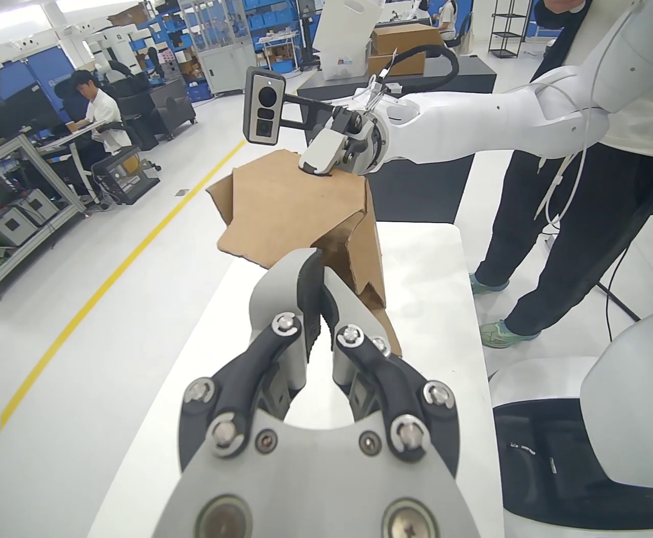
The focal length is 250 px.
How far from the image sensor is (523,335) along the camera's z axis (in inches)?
39.76

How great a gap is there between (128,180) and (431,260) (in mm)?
3051

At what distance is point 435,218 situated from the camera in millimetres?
1274

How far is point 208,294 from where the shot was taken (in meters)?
1.492

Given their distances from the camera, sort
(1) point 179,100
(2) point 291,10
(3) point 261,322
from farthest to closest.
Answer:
(2) point 291,10
(1) point 179,100
(3) point 261,322

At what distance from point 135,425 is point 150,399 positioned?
0.391 ft

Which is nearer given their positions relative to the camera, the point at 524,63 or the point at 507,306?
the point at 507,306

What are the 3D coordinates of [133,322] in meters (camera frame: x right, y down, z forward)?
(-1.127, 0.306, 1.446)

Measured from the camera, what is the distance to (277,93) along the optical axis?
0.237 metres

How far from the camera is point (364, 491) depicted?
0.050 meters

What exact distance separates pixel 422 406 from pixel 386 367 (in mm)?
14

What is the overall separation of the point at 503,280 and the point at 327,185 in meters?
1.321

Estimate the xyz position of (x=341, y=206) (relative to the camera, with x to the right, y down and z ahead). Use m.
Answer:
(0.014, -0.041, 0.150)

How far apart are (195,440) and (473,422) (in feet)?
1.465

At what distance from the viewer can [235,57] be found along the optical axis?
15.036 ft

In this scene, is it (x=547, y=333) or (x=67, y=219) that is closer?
(x=547, y=333)

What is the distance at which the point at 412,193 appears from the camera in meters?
1.197

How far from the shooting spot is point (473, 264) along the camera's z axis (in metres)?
1.387

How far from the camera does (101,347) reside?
1358 millimetres

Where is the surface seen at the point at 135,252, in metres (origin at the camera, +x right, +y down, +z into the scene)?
(-1.453, -0.153, 1.890)

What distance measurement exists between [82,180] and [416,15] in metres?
5.234

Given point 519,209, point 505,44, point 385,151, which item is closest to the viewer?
point 385,151

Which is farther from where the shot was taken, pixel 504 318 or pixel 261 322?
pixel 504 318
